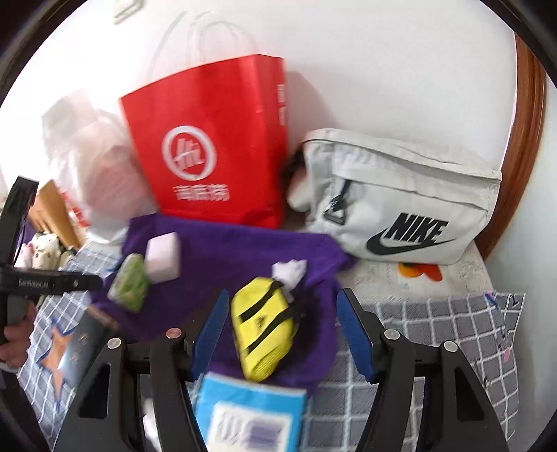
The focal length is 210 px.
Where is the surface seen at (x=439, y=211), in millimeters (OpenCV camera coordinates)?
(209, -33, 231)

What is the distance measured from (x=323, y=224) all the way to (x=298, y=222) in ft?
0.27

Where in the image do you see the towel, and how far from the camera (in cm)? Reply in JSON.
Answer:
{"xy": [226, 250], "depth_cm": 33.0}

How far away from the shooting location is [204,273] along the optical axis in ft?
0.99

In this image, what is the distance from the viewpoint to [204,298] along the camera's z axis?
0.892 feet

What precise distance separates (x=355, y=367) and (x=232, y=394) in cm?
13.7

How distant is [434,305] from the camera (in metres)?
0.24

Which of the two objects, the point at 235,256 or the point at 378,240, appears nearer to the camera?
the point at 378,240

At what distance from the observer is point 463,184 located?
21.4 centimetres

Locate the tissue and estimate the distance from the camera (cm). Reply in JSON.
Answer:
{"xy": [289, 273], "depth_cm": 28.2}

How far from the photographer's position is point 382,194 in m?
0.24

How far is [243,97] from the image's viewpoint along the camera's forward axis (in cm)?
20.1

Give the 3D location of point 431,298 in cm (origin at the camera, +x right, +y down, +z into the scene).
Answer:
(21.5, 8.9, 24.8)

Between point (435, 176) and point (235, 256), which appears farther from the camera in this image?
point (235, 256)

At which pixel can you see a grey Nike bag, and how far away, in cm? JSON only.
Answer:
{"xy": [400, 198], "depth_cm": 23.7}

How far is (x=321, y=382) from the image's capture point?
19.1 centimetres

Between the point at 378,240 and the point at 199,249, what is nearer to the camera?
the point at 378,240

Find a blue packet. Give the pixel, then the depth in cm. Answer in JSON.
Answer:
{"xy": [251, 414], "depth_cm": 12.7}

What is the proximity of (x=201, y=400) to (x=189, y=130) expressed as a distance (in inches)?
11.83

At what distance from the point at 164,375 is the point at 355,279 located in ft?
0.91

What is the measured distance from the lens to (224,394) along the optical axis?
0.459 feet

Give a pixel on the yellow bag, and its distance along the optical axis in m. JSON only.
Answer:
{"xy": [261, 327], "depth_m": 0.196}
